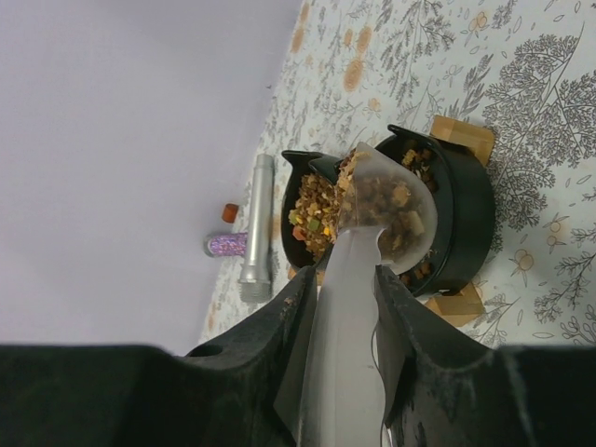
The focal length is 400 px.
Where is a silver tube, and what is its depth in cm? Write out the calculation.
Position in the image: (254, 277)
Edges: (254, 302), (259, 155)
Size in the image = √((259 − 254)² + (302 − 155)²) = 147 px
True size ≈ 23.3 cm
Distance from the camera = focal length × true size / size in the image = 400 × 23.3 / 147 = 63.4 cm
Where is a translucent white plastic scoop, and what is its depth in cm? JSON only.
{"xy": [388, 199], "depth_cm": 19.0}
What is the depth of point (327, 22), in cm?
54.6
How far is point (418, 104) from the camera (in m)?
0.373
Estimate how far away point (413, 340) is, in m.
0.082
